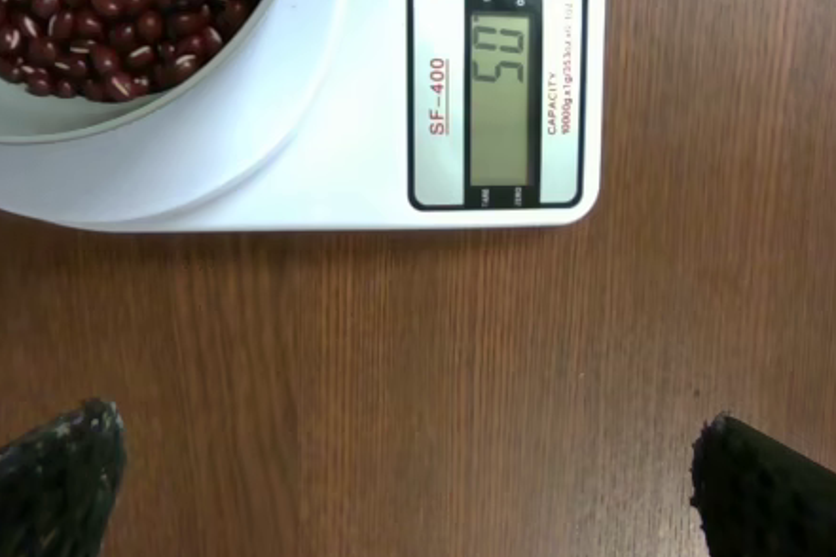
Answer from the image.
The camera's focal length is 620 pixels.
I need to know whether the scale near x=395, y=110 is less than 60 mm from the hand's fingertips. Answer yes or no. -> no
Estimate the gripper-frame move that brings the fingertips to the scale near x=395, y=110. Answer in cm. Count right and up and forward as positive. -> [-0.7, +2.3, +11.0]
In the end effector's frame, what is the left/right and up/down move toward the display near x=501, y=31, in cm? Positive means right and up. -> [+2.5, +4.4]
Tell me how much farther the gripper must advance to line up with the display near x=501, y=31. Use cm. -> 12.3
